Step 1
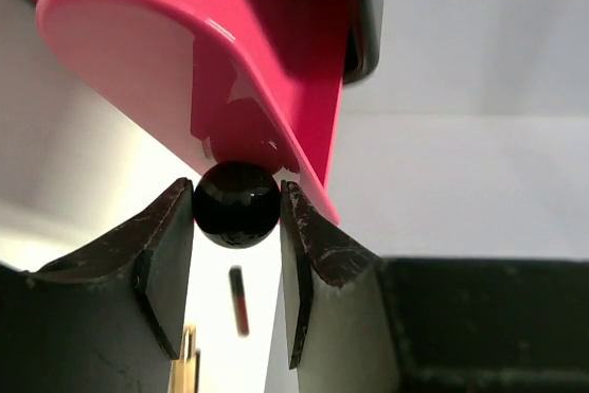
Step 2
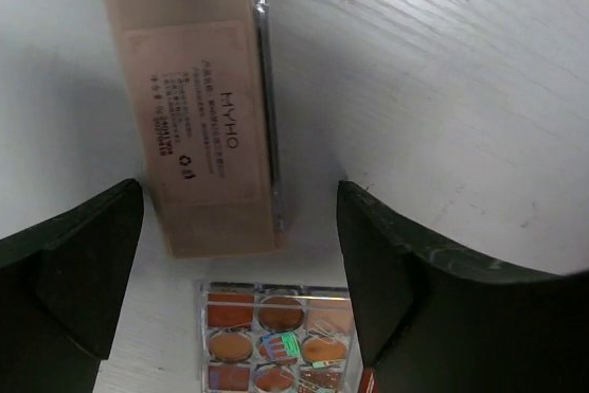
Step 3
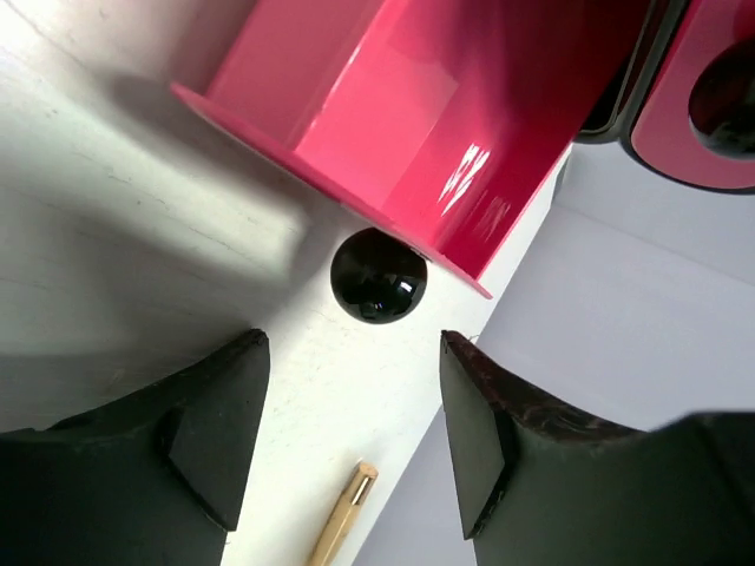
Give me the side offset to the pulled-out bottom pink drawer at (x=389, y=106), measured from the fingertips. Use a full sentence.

I need to move sideways to line up with the pulled-out bottom pink drawer at (x=389, y=106), and the move is 11 mm to the right.

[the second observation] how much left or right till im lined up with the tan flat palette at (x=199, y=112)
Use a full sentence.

Measured sideways from the fingers, the position of the tan flat palette at (x=199, y=112) is 11 mm to the left.

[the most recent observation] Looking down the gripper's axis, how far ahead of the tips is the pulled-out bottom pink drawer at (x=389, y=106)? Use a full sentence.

The remaining forward travel before the fingers are even with the pulled-out bottom pink drawer at (x=389, y=106) is 50 mm.

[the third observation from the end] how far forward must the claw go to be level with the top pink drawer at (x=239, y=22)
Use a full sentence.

Measured along the approach axis, the fingertips are short of the top pink drawer at (x=239, y=22) by 78 mm.

